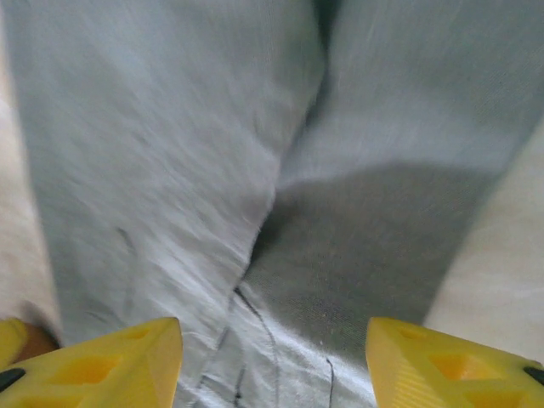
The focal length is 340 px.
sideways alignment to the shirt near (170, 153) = Left: 4.8 centimetres.
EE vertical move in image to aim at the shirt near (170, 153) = Up.
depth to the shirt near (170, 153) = 15.8 centimetres.
